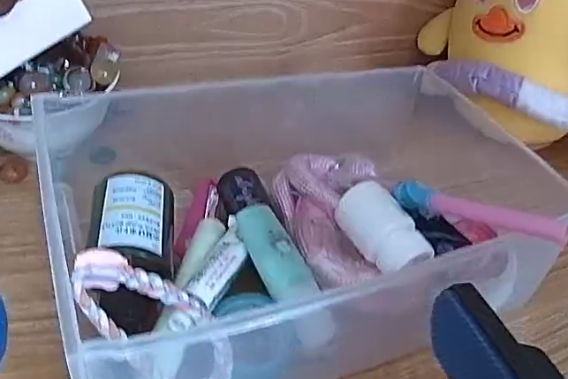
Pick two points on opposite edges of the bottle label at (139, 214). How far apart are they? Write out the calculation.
Real size ≈ 2.8 cm
Edges: (102, 210), (163, 217)
Apparent size = √((163 − 102)² + (217 − 210)²) = 61 px
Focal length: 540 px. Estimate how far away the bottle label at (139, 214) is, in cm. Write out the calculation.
Depth = focal length × real size ÷ apparent size = 540 × 2.8 ÷ 61 = 24.8 cm
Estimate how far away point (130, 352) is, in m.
0.156
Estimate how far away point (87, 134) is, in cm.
29.1
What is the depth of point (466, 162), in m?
0.323
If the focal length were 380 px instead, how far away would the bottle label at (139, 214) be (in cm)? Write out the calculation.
Depth = focal length × real size ÷ apparent size = 380 × 2.8 ÷ 61 = 17.4 cm
